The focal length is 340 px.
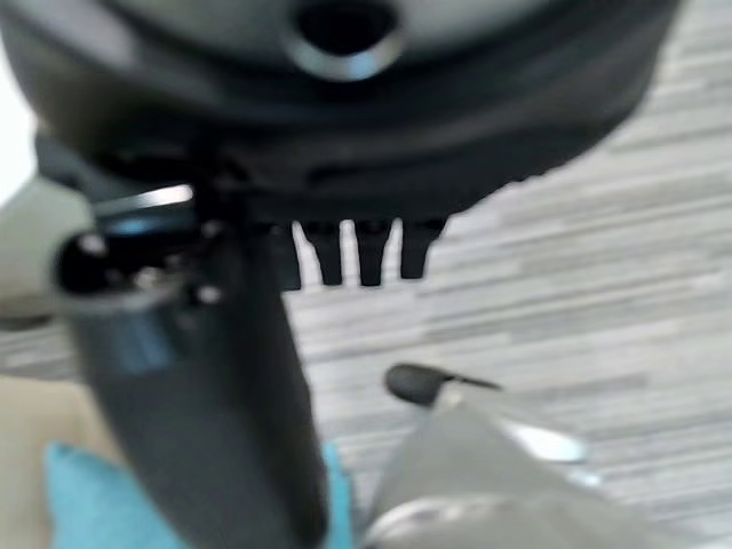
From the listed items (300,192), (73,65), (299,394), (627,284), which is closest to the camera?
(73,65)

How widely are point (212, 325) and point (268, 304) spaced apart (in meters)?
0.014

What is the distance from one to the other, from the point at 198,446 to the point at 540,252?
66.3 centimetres

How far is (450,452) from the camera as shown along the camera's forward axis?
6.11 inches

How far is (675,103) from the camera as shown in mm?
640

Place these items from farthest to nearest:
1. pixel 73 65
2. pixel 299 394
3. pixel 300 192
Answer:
pixel 299 394 > pixel 300 192 > pixel 73 65

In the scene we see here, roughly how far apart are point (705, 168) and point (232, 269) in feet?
2.813

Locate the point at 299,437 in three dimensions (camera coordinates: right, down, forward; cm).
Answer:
(-1.6, 3.7, 8.4)

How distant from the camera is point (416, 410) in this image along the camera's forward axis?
59.0 centimetres

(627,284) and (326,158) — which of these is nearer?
(326,158)

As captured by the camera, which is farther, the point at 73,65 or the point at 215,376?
the point at 215,376

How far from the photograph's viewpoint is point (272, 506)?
0.274ft

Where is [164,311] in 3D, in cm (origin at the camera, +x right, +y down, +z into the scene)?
(-3.3, 0.4, 5.7)

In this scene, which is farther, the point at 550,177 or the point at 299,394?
the point at 550,177

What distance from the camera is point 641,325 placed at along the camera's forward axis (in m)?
0.581

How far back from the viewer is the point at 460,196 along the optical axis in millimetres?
68

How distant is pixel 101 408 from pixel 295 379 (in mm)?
38

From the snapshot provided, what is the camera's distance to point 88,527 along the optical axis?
30.1 cm

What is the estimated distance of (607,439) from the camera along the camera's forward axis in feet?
1.838

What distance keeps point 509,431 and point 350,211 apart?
21.9 cm

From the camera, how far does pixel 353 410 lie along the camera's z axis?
604 mm

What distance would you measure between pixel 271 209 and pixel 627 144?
0.805 meters

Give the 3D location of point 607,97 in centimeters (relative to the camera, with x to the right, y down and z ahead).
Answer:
(3.6, -2.8, 5.1)
